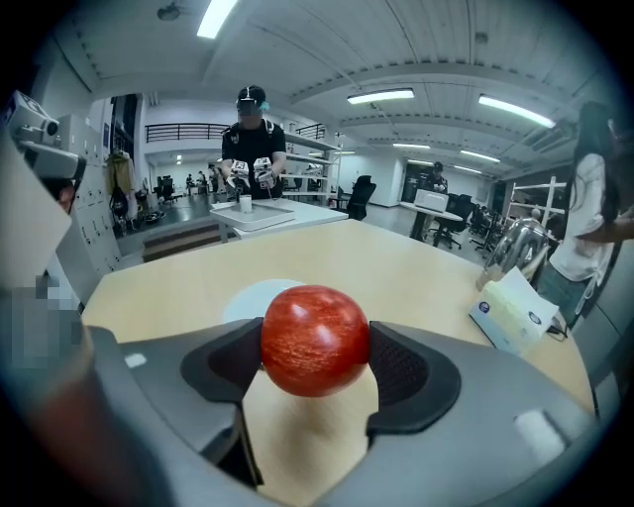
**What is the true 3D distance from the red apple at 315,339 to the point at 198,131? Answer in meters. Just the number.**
8.57

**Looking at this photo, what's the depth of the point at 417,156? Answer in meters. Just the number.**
4.68

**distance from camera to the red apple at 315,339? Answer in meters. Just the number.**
0.07

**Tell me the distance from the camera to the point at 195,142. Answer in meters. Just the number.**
4.66

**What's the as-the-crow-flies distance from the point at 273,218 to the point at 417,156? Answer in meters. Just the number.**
6.68

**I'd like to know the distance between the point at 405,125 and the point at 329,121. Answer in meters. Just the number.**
2.06

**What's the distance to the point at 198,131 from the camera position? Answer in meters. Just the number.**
4.51

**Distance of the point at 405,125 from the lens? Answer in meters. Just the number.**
2.98

